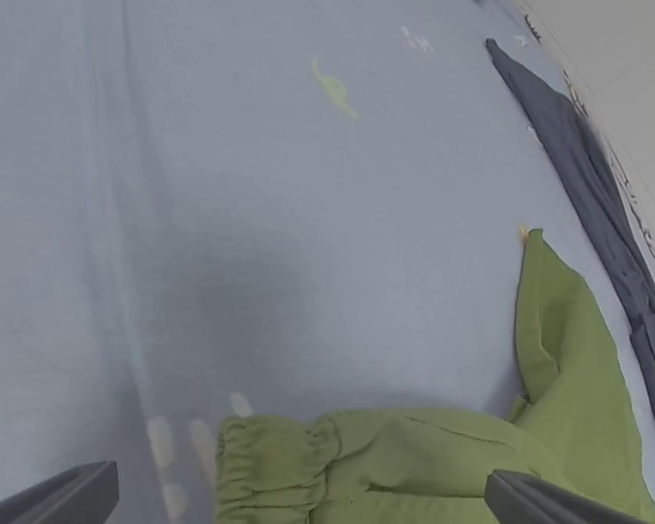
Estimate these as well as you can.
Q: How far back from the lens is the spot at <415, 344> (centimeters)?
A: ~20.6cm
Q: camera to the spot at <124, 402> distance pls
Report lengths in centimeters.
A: ~11.8cm
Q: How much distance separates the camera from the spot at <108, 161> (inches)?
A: ~5.9in
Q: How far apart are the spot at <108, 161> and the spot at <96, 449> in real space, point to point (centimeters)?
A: ~11.1cm
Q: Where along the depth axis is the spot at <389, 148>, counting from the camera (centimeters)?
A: ~27.0cm
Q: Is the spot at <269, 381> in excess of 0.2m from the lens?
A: no
